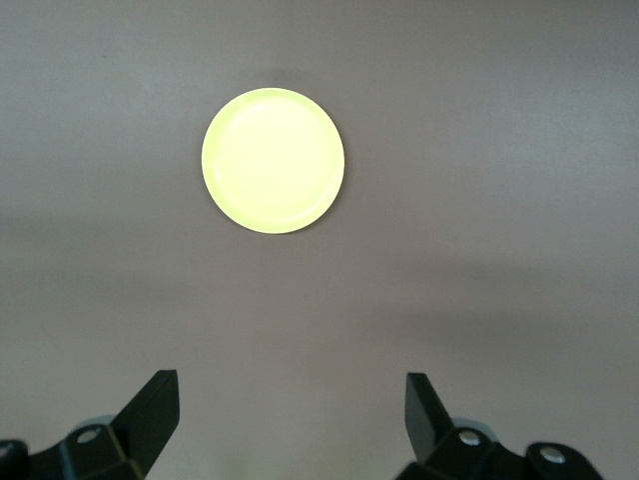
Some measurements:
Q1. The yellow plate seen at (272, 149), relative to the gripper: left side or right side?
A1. Left.

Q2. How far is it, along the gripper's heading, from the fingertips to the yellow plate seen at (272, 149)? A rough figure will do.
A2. 0.36 meters.

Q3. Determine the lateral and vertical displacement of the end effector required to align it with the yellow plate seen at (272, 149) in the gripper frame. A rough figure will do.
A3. 0.05 meters to the left, then 0.14 meters up.

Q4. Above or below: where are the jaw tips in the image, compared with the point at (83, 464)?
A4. Above.

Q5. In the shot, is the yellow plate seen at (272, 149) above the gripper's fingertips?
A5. Yes.

